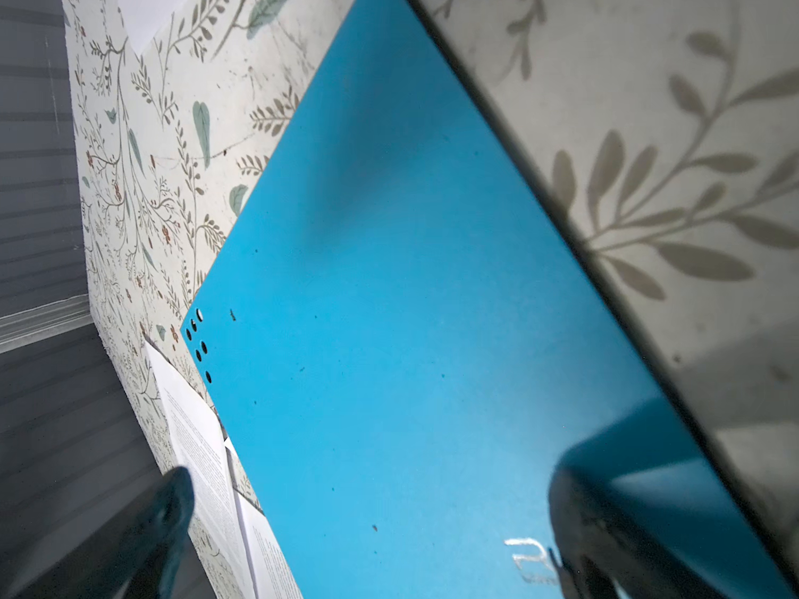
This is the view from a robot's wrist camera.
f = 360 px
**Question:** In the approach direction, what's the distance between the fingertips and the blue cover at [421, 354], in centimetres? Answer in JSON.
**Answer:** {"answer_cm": 2.9}

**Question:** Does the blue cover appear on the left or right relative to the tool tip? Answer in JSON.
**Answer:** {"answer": "right"}

